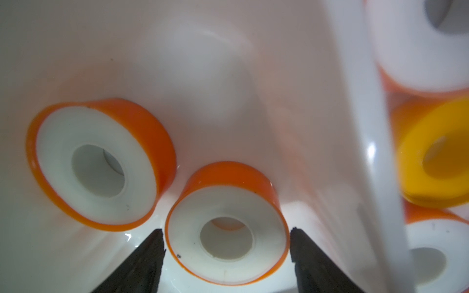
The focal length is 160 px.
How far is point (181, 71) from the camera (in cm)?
8.8
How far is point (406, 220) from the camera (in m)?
0.085
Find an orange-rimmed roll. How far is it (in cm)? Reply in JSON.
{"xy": [101, 155], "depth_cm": 10.2}
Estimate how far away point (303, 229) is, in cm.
11.7
